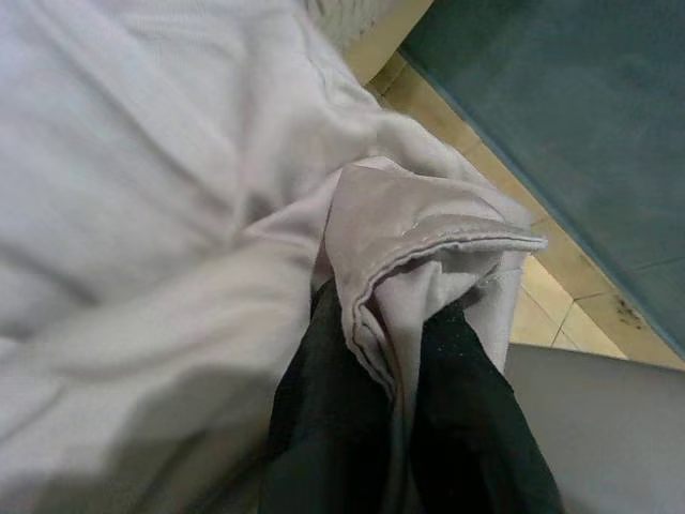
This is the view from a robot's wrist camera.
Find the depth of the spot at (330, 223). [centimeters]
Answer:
The camera is 8.6 cm from the spot at (330, 223).
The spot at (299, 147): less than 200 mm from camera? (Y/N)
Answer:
Y.
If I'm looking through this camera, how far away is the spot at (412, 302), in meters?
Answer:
Its depth is about 0.061 m.
